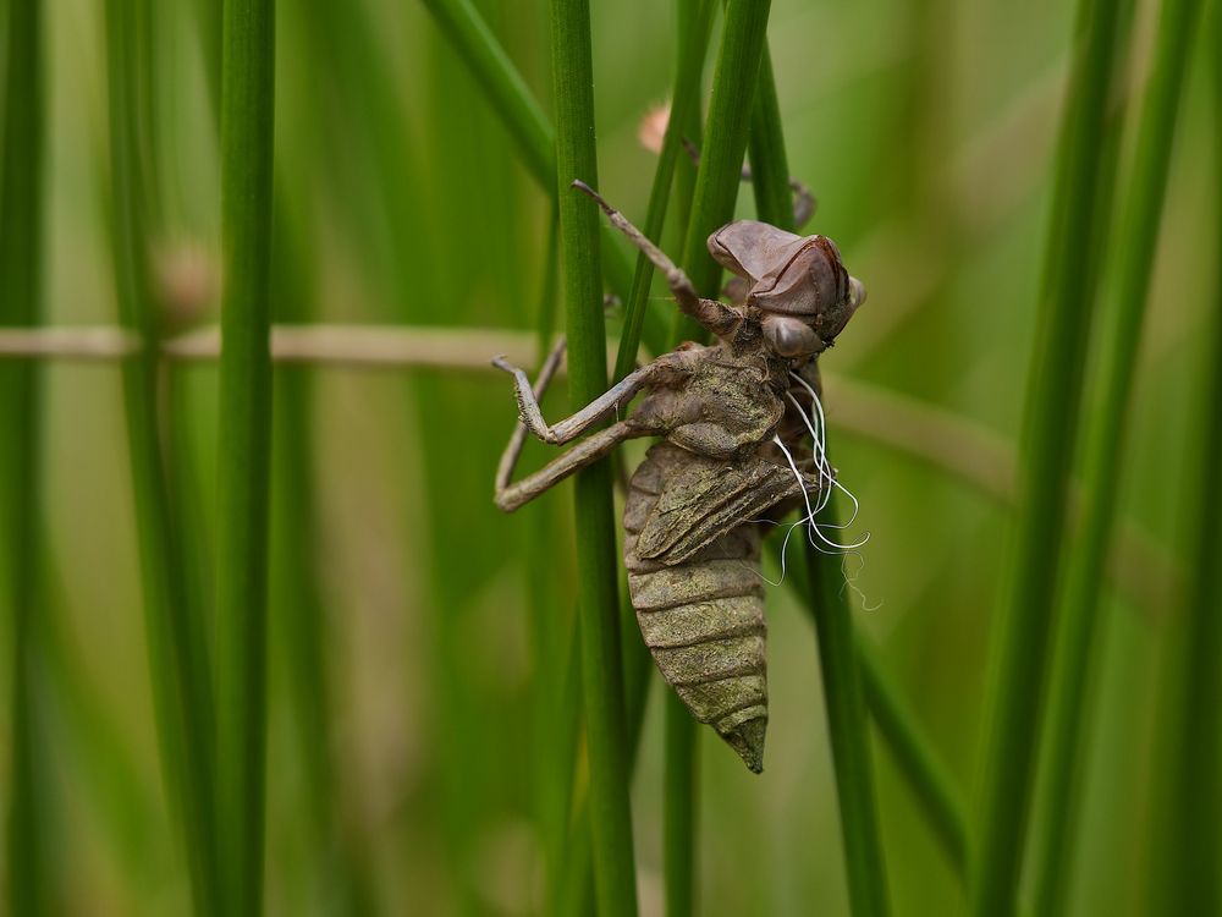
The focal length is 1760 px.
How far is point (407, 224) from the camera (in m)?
0.120
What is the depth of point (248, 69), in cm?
7.8
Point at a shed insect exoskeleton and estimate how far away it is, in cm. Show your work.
Location: (709, 461)
Endpoints: (694, 715), (743, 221)
Apparent size = √((743 − 694)² + (715 − 221)²) = 496 px
Real size ≈ 2.5 cm
Distance = focal length × real size / apparent size = 1760 × 2.5 / 496 = 8.9 cm
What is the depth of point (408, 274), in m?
0.121
